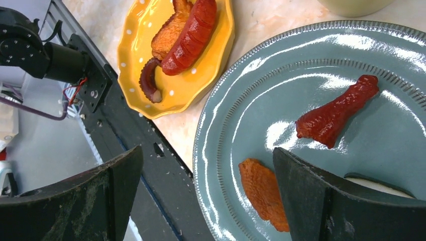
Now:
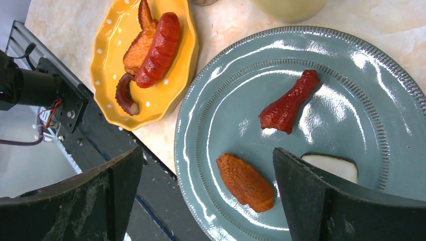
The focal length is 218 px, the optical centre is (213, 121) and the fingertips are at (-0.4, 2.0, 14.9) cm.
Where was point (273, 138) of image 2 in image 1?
[310, 150]
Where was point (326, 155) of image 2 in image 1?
[377, 182]
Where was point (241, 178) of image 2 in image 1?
[266, 190]
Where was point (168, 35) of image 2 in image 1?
[202, 20]
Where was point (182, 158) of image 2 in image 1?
[200, 157]
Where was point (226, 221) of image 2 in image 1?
[241, 233]
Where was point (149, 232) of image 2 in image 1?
[157, 227]
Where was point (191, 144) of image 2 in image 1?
[213, 143]
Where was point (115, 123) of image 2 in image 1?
[135, 108]
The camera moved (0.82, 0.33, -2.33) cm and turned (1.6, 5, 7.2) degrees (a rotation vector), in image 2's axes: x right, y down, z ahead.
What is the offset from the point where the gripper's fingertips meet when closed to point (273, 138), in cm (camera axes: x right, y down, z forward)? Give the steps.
In image 1: (310, 150)
Lens distortion: small
Corrected for the turn = (310, 150) rotated by (-1.6, -5, -7.2) degrees = (291, 144)
Shift in x = 291 - 273 = 18 px
Pixels from centre = 291 - 213 = 78 px
Depth = (focal length * move right - pixels from centre * move ahead) / shift = (218 * 0.82 - 78 * (-2.33)) / 18 = (178.76 - (-181.74)) / 18 = 360.5 / 18 = 20.0 cm
Right of the camera = (x - centre x) * depth / focal length = (273 - 213) * 20.0 / 218 = 5.5 cm
Down from the camera = (y - centre y) * depth / focal length = (138 - 121) * 20.0 / 218 = 1.6 cm
From the fingertips = (right, down, depth) - fingertips = (5.5, 1.6, 20.0) - (-0.4, 2.0, 14.9) = (5.9, -0.4, 5.1) cm
Between the fingers? no
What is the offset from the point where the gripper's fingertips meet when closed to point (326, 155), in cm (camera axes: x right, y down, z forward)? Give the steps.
In image 1: (377, 182)
Lens distortion: small
Corrected for the turn = (377, 182) rotated by (-1.6, -5, -7.2) degrees = (356, 166)
Shift in x = 356 - 326 = 30 px
Pixels from centre = 356 - 213 = 143 px
Depth = (focal length * move right - pixels from centre * move ahead) / shift = (218 * 0.82 - 143 * (-2.33)) / 30 = (178.76 - (-333.19)) / 30 = 511.95 / 30 = 17.1 cm
Right of the camera = (x - centre x) * depth / focal length = (326 - 213) * 17.1 / 218 = 8.9 cm
Down from the camera = (y - centre y) * depth / focal length = (155 - 121) * 17.1 / 218 = 2.7 cm
From the fingertips = (right, down, depth) - fingertips = (8.9, 2.7, 17.1) - (-0.4, 2.0, 14.9) = (9.3, 0.7, 2.2) cm
Between the fingers? no
